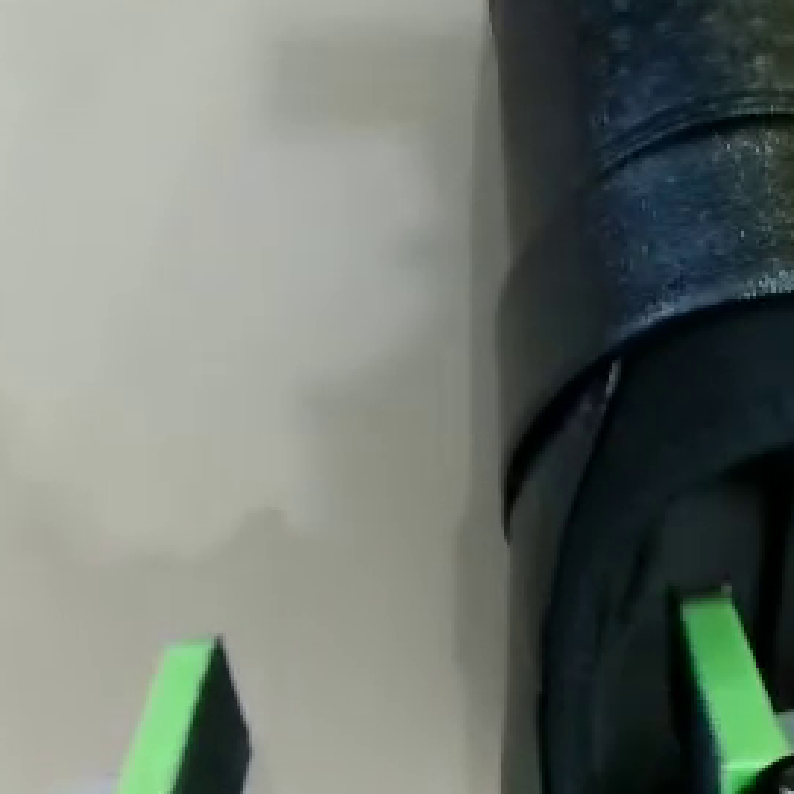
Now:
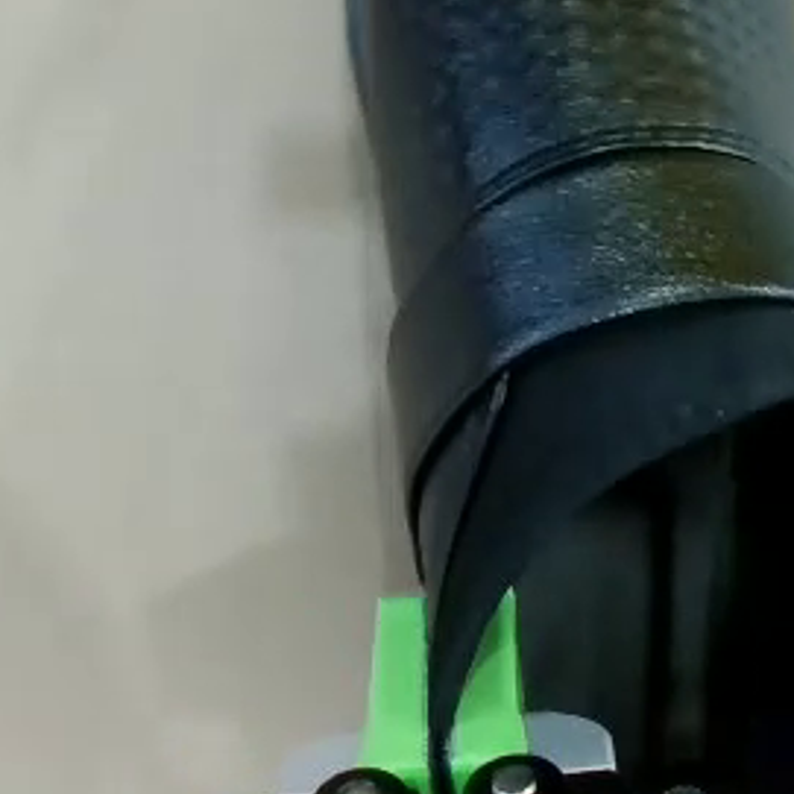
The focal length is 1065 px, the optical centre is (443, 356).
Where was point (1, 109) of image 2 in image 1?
[57, 36]
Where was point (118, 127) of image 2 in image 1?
[194, 60]
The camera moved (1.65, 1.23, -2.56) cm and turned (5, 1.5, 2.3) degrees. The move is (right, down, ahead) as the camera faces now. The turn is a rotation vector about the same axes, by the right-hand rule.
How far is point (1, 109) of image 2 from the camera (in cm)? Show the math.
Same point in image 1: (57, 36)
Lens distortion: too large to triangulate
Depth by eye ≈ 21.1 cm
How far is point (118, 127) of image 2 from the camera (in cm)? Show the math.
Same point in image 1: (194, 60)
Lens distortion: too large to triangulate
Depth by eye ≈ 21.4 cm
